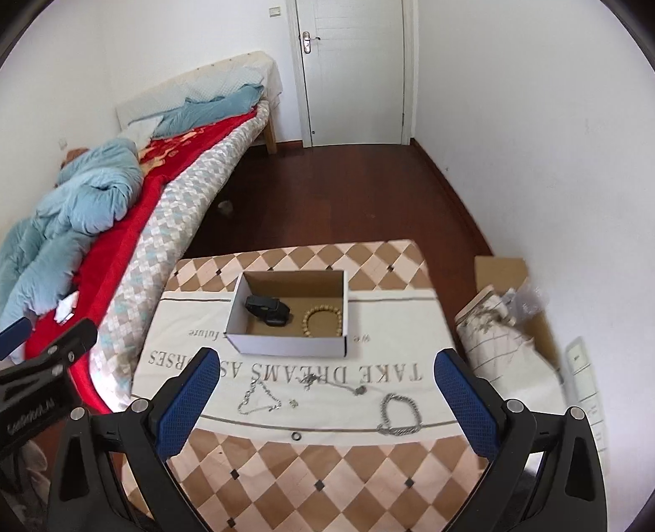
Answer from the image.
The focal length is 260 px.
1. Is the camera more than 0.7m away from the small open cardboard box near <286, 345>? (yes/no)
no
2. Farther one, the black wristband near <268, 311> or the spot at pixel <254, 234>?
the spot at pixel <254, 234>
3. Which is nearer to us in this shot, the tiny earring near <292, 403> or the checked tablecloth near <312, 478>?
the checked tablecloth
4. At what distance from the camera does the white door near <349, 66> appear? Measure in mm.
1576mm
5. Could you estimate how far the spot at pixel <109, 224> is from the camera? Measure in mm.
608mm
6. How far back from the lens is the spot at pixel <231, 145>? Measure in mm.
1101mm
